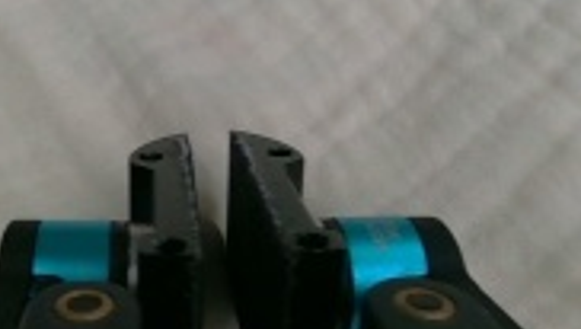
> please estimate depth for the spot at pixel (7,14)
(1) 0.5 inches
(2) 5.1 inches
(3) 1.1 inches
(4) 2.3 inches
2
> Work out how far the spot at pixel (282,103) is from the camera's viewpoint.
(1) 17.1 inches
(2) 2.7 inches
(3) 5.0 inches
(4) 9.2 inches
3
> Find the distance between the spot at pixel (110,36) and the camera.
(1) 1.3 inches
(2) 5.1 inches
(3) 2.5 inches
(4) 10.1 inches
2
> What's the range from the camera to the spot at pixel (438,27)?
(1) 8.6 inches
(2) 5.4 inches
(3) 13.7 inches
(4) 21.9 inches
2
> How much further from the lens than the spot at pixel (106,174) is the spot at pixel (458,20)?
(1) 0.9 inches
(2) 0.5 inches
1
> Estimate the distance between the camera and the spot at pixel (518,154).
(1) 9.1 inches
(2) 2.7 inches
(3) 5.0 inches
3
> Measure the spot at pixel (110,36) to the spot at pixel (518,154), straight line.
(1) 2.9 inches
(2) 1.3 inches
1
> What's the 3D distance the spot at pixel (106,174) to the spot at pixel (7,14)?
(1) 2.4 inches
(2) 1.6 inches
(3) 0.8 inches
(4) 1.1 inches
2
